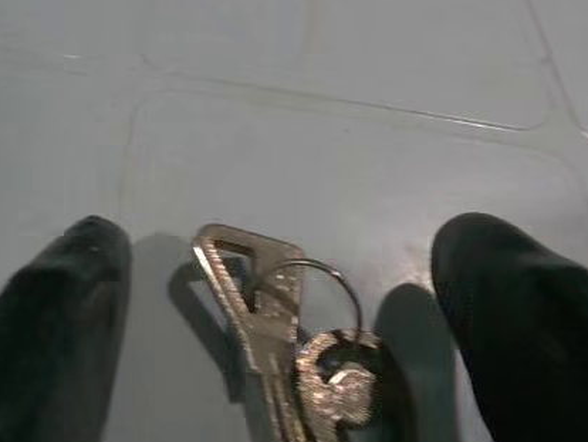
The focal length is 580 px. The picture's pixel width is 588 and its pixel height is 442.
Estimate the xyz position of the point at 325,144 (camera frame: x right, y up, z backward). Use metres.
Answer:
(0.007, 0.018, -0.136)

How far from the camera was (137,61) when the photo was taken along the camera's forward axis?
14.1cm

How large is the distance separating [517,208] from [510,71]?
4.5 cm

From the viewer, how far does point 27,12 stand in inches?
5.71

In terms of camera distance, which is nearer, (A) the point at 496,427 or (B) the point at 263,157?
(A) the point at 496,427

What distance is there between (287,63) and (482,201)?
0.059 m

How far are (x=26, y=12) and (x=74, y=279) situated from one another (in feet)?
0.345

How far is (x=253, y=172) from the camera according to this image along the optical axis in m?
0.128

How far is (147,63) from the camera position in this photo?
0.465 ft

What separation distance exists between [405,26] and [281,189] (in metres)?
0.069

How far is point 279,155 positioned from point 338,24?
0.165 feet

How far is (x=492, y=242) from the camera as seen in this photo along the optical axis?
0.300ft

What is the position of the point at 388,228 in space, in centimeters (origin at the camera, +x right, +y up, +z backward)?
(2.0, -0.1, -12.6)

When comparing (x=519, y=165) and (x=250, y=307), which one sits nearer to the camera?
(x=250, y=307)

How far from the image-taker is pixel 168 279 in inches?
4.38

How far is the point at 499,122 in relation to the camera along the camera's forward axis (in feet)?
0.487

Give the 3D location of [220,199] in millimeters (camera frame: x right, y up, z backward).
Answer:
(-16, 5, -123)

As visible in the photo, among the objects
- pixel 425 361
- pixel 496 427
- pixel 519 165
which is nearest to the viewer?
pixel 496 427

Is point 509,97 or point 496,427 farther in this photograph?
point 509,97

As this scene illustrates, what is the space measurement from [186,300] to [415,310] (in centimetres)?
4.5

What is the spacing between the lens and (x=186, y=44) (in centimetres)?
14.7

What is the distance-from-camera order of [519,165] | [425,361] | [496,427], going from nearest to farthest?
[496,427] < [425,361] < [519,165]

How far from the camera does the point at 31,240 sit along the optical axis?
0.111 m
